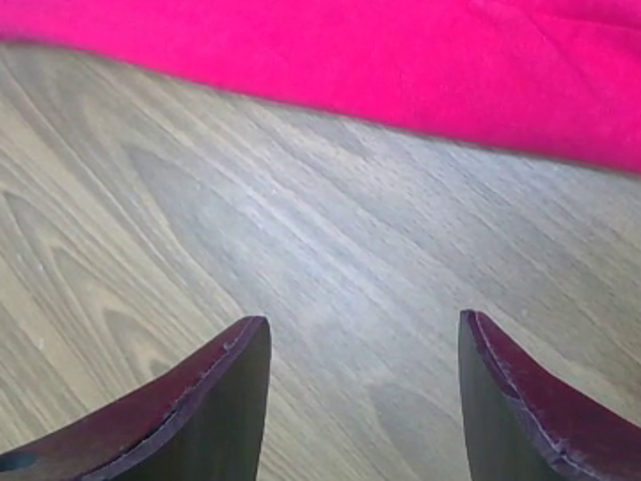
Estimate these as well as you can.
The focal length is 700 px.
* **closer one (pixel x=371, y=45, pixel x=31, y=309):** pixel x=371, y=45
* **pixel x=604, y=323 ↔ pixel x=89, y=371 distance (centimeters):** 23.5
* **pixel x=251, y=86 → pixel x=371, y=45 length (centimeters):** 5.6
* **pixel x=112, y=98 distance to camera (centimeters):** 33.7
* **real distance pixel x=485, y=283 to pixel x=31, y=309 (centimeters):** 23.1
